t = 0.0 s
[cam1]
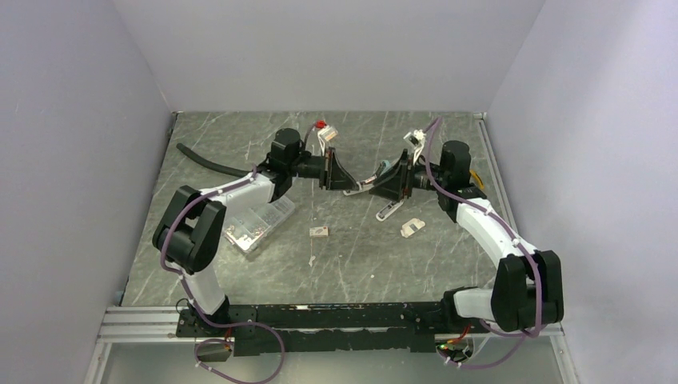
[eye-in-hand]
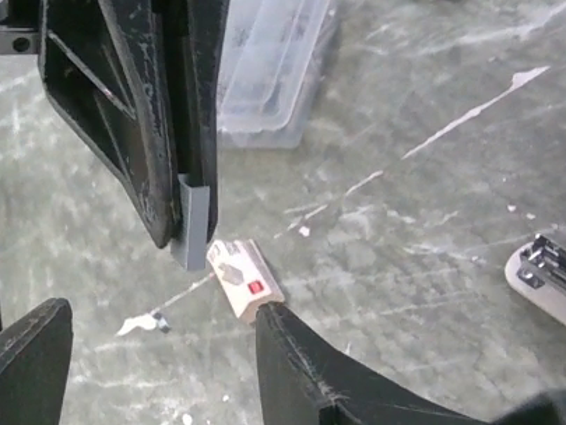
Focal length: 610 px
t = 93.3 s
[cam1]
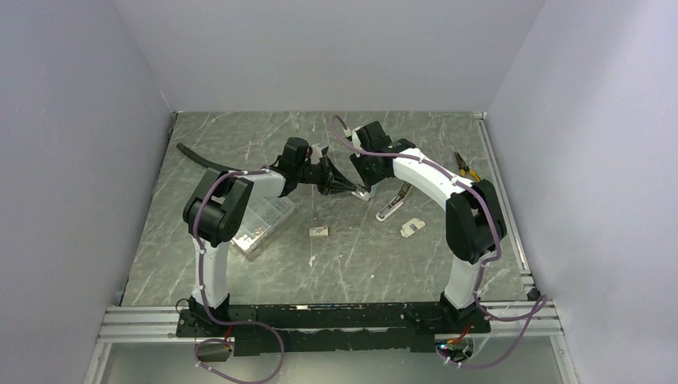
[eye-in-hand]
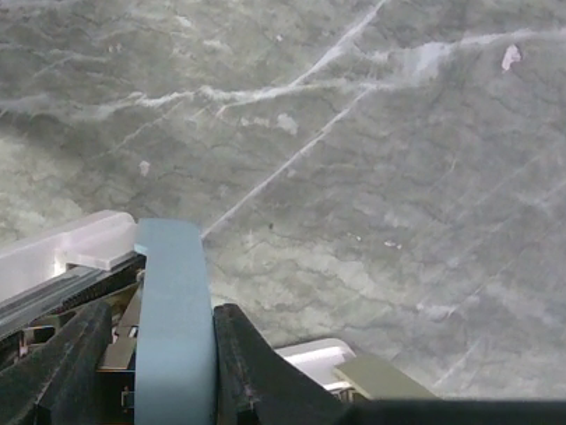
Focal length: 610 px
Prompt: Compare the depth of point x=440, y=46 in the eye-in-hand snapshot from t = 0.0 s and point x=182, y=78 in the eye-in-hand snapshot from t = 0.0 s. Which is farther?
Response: Point x=440, y=46 in the eye-in-hand snapshot from t = 0.0 s is more distant.

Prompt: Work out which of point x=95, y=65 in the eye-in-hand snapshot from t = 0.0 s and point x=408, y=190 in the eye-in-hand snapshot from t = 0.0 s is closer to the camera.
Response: Pretty sure it's point x=95, y=65 in the eye-in-hand snapshot from t = 0.0 s.

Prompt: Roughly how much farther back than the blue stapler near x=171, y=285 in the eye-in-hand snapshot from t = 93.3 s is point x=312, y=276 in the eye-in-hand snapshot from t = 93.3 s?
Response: Something like 0.107 metres.

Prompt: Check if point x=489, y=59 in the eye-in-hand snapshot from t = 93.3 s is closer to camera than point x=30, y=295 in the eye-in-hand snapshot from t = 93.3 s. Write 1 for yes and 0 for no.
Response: 0

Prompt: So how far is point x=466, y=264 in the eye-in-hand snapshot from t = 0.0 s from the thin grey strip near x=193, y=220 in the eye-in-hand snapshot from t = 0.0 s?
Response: About 0.227 metres.

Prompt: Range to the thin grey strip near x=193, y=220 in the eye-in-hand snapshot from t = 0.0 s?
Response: That's 0.169 metres.

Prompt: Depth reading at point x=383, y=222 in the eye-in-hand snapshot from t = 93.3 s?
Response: I'd estimate 0.249 metres.

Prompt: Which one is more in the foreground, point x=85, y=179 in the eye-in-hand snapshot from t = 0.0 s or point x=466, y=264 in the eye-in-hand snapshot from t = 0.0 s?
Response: Point x=466, y=264 in the eye-in-hand snapshot from t = 0.0 s is closest.

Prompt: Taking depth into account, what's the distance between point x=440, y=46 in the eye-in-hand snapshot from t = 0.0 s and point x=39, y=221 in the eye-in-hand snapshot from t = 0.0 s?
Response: Just about 0.353 metres.

